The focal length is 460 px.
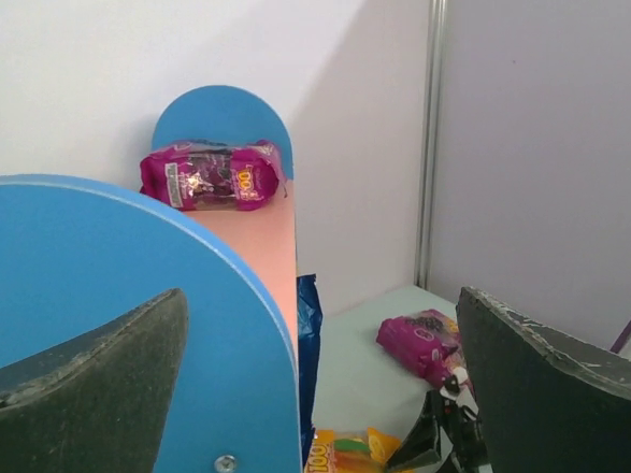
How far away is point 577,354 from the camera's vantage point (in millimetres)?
88

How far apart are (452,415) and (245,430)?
481mm

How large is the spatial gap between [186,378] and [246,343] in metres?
0.031

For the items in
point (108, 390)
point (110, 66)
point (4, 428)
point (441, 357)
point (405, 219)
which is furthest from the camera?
point (405, 219)

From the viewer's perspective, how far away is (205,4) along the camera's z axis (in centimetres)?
73.0

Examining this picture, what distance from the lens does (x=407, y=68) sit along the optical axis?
40.29 inches

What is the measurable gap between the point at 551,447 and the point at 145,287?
149 mm

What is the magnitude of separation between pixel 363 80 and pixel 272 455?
864 millimetres

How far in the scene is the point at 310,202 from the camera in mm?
962

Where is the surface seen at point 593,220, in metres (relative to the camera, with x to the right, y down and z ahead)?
(0.526, -0.029, 0.855)

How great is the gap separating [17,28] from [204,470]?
62.7 cm

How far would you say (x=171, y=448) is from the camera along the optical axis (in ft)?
0.694

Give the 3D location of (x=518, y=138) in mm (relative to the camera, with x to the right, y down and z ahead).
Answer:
(420, -203, 944)

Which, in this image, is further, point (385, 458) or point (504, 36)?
point (504, 36)

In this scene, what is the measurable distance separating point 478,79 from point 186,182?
72.9 centimetres

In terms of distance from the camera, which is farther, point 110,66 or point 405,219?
point 405,219

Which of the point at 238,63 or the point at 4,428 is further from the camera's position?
the point at 238,63

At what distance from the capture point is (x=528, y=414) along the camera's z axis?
0.313ft

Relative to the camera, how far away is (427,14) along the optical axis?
1014mm

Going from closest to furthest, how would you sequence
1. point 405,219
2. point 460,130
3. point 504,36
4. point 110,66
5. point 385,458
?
point 385,458, point 110,66, point 504,36, point 460,130, point 405,219

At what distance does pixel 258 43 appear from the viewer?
79.9cm

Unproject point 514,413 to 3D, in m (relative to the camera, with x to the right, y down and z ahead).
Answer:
(0.045, 0.040, 0.103)

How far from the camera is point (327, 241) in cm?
102.4
